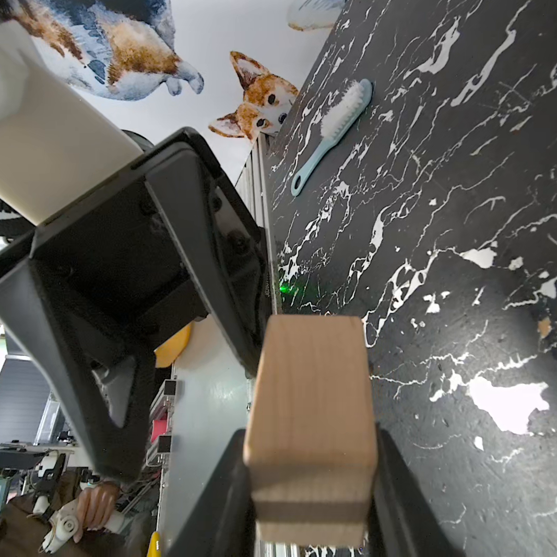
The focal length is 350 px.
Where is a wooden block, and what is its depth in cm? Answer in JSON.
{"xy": [309, 455], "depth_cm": 7.4}
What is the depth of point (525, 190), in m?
0.192
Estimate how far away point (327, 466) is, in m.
0.074
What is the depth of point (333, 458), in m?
0.074
